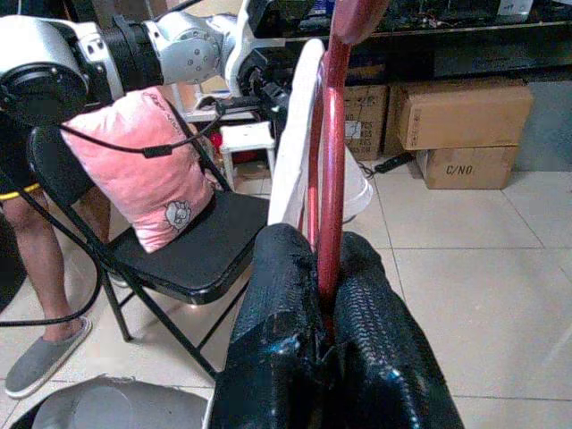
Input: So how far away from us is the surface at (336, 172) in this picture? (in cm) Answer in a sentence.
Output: The surface at (336, 172) appears at a camera distance of 6.9 centimetres.
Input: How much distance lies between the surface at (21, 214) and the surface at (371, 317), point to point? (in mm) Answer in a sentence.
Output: A string stretched from the surface at (21, 214) to the surface at (371, 317) would measure 1230 millimetres.
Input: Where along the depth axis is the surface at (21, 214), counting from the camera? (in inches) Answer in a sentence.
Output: Seen from the camera, the surface at (21, 214) lies at a depth of 40.1 inches.
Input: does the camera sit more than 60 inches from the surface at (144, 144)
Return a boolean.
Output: false
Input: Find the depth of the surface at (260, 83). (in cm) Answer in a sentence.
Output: The surface at (260, 83) is at a depth of 32.3 centimetres.
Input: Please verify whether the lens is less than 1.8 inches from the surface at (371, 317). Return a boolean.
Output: false
